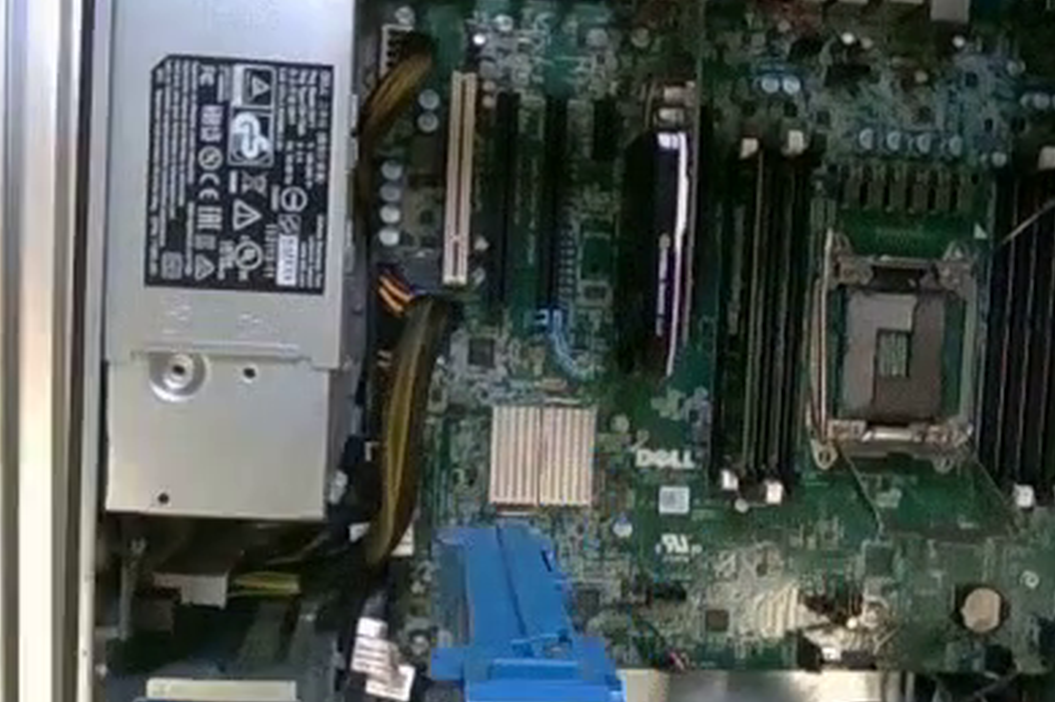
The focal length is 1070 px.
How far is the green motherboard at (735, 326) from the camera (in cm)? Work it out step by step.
True size ≈ 28.9 cm
Endpoints: (732, 665), (738, 7)
Size in the image = sqrt((738 - 732)^2 + (665 - 7)^2) = 658 px
Depth = focal length * true size / size in the image = 1070 * 28.9 / 658 = 47.0 cm
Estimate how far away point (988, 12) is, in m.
0.467
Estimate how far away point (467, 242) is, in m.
0.444
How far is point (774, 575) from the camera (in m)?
0.477
